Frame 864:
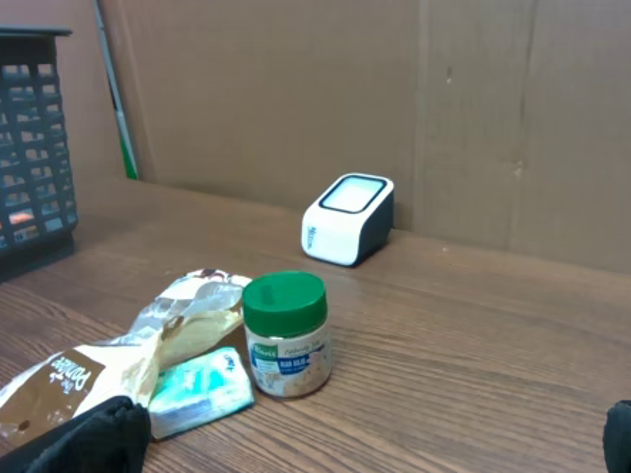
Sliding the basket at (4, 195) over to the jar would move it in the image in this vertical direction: down.
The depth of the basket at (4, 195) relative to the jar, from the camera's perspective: farther.
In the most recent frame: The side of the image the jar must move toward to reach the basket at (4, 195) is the left.
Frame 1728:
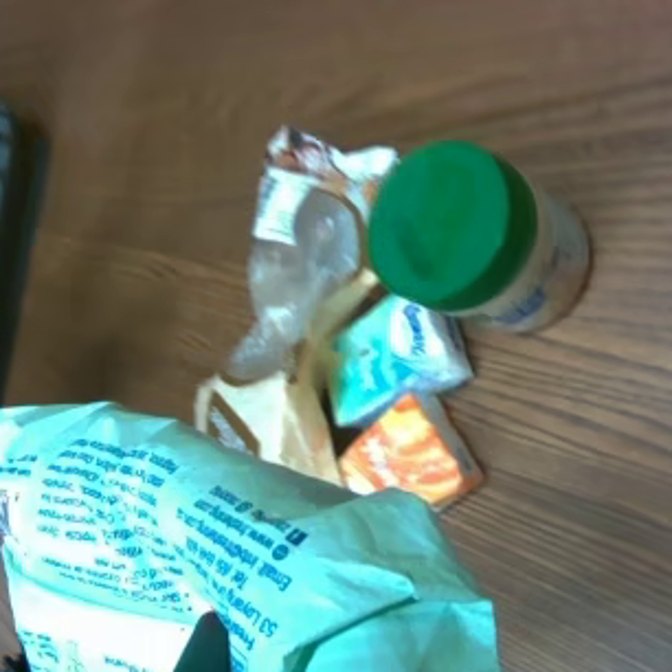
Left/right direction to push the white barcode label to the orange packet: right.
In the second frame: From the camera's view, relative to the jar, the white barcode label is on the left.
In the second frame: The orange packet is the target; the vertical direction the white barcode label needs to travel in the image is down.
